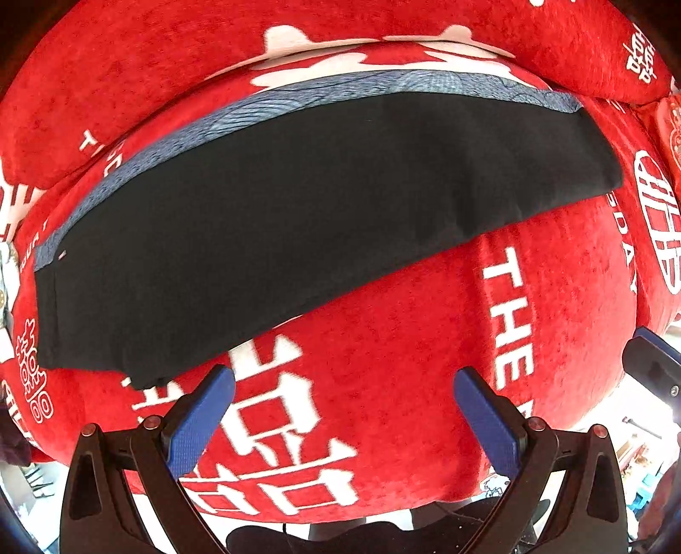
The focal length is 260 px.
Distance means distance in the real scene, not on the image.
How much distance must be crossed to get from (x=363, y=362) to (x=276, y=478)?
13.7 centimetres

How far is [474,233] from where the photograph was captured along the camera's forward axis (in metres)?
0.18

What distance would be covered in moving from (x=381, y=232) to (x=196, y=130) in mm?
187

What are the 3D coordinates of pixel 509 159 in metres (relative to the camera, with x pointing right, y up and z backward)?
(0.145, 0.111, -0.171)

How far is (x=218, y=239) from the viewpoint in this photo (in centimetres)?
18.0

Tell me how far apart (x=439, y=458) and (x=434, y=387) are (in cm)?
7.6

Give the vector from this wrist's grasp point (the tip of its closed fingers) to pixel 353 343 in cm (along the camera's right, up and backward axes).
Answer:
(0.9, -0.4, -5.4)

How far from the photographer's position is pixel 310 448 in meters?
0.18

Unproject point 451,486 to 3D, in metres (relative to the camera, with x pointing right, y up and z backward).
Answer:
(0.111, -0.198, -0.191)

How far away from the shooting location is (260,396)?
184mm

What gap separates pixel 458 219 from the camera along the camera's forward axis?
0.18 meters

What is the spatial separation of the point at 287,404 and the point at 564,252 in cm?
28.8

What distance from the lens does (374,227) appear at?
175 mm

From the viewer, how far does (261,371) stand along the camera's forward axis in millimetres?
185

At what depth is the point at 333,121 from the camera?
181 millimetres

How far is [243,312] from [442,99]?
24.9 cm

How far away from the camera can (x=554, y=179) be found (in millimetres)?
169

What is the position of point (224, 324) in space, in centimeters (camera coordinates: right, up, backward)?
(-8.6, -2.6, -18.0)

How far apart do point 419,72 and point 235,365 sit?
304mm

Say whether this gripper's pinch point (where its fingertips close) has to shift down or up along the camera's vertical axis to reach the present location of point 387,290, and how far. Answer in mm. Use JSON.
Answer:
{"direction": "up", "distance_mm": 33}

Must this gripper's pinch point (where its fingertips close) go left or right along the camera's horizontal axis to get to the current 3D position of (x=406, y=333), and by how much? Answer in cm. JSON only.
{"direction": "right", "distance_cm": 4.8}

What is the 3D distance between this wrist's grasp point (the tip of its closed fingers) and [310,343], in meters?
0.06
